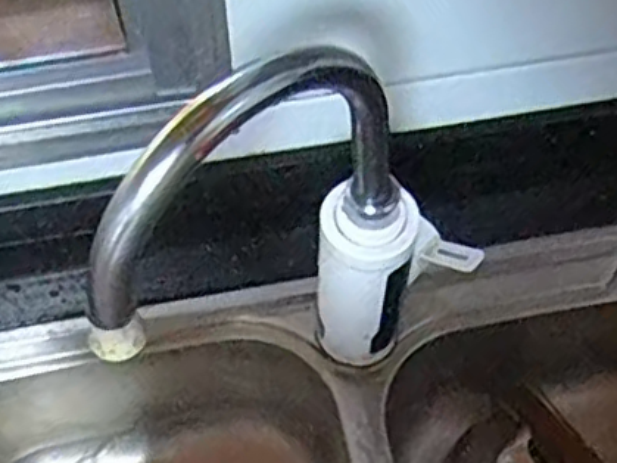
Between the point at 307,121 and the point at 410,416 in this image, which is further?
the point at 410,416

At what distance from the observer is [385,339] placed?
670mm

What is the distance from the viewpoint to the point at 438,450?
2.667ft

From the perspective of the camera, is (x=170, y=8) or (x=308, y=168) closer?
(x=170, y=8)

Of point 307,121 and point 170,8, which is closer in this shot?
point 170,8

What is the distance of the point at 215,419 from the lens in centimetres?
80.9

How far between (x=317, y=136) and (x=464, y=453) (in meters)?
0.327

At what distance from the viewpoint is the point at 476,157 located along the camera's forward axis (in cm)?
76.8

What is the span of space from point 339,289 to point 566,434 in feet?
0.973

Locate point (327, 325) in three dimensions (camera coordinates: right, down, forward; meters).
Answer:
(0.015, 0.072, 0.672)

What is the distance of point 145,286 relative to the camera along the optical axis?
742 mm

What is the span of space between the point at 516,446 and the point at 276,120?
1.114 feet

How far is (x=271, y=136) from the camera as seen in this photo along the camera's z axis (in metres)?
0.728

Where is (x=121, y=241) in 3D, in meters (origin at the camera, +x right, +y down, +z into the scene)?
(-0.085, 0.004, 0.397)

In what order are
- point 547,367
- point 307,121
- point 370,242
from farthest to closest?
point 547,367 → point 307,121 → point 370,242

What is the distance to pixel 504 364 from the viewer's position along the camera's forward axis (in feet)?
2.615

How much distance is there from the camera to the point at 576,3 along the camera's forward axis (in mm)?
793

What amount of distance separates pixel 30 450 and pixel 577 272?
517mm

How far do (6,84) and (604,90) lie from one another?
54.2cm

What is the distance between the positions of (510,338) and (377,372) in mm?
158

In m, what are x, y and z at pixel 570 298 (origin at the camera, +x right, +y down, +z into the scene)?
(0.226, 0.058, 0.758)

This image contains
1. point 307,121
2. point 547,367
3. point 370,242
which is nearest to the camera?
point 370,242

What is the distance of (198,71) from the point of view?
0.652 metres
